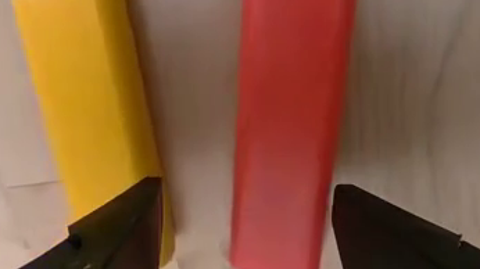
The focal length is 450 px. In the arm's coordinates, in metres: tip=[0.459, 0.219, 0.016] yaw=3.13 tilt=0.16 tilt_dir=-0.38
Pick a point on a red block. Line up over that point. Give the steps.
Red block: at (292, 115)
Spot straight below the gripper: (260, 204)
Gap right in the picture ≈ 0.007 m
Gap up in the picture ≈ 0.023 m
Picture right, in the arm's axes = (cos(yaw), sin(yaw)) = (cos(3.13), sin(3.13)) = (-1.000, 0.012)
Picture up, in the arm's axes = (-sin(yaw), cos(yaw)) = (-0.012, -1.000)
Move = gap right × picture right + gap up × picture up = 0.007 × (-1.000, 0.012) + 0.023 × (-0.012, -1.000) = (-0.007, -0.023) m
Goal = tip + move = (0.459, 0.219) + (-0.007, -0.023) = (0.452, 0.196) m
Distance to move = √((-0.007)² + (-0.023)²) = 0.024 m
Lined up before moving (within 0.02 m)? 0.024 ≥ 0.02, so no
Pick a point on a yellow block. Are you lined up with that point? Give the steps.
Yellow block: at (93, 93)
Spot straight below the gripper: (260, 204)
Gap right in the picture ≈ -0.039 m
Gap up in the picture ≈ 0.027 m
Picture right, in the arm's axes = (cos(yaw), sin(yaw)) = (cos(3.13), sin(3.13)) = (-1.000, 0.012)
Picture up, in the arm's axes = (-sin(yaw), cos(yaw)) = (-0.012, -1.000)
Move = gap right × picture right + gap up × picture up = -0.039 × (-1.000, 0.012) + 0.027 × (-0.012, -1.000) = (0.039, -0.027) m
Goal = tip + move = (0.459, 0.219) + (0.039, -0.027) = (0.498, 0.192) m
Distance to move = √(0.039² + (-0.027)²) = 0.047 m
Lined up (within 0.02 m)? 0.047 ≥ 0.02, so no
